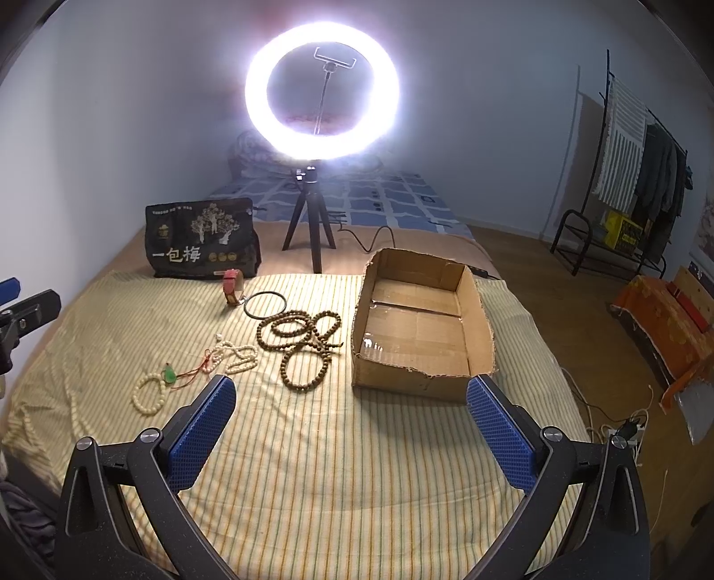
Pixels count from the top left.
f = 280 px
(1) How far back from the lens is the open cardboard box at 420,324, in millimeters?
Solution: approx. 413 millimeters
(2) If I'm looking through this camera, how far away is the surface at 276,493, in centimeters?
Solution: approx. 21 centimeters
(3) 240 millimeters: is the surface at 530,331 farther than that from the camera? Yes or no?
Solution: yes
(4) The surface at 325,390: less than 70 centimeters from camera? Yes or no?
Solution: yes
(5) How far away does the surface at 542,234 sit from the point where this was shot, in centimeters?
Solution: approx. 177 centimeters
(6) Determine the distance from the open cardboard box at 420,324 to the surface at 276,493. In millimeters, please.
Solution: approx. 309 millimeters
